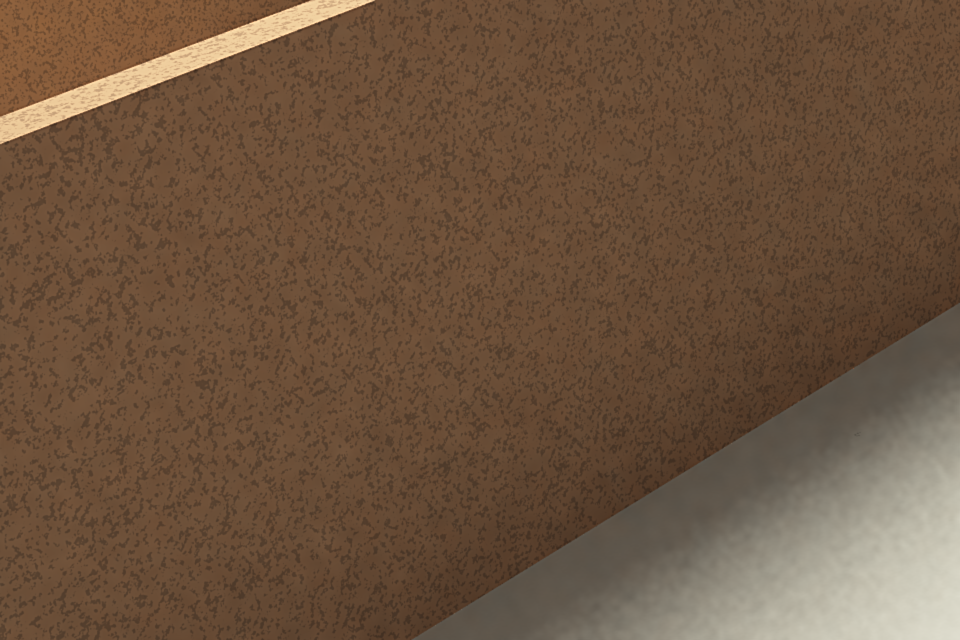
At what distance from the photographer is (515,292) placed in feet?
1.422

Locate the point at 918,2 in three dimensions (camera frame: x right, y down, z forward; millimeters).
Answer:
(97, -70, 503)

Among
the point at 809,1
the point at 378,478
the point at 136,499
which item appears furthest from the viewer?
the point at 809,1

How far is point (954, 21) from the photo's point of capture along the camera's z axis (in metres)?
0.514

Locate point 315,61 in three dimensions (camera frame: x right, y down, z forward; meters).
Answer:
(-0.028, -0.044, 0.390)

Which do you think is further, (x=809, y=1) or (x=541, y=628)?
(x=809, y=1)

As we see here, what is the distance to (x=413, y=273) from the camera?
0.414 m

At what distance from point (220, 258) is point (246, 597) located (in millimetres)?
62

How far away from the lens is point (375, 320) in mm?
410

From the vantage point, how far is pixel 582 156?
0.439 metres

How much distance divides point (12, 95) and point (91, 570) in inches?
13.08

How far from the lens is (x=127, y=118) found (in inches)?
14.39

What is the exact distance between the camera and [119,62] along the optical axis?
2.316ft

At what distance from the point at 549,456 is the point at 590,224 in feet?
0.152

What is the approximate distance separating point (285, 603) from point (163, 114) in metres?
0.094

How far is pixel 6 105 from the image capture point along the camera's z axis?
681 mm

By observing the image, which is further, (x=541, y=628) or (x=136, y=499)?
(x=541, y=628)

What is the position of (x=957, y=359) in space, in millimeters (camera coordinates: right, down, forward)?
(106, 9, 508)

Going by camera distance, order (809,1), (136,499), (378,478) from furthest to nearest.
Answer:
(809,1) > (378,478) > (136,499)

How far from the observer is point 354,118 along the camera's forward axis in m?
0.398

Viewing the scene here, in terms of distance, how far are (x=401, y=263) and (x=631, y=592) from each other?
79mm

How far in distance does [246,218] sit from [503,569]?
3.90 inches
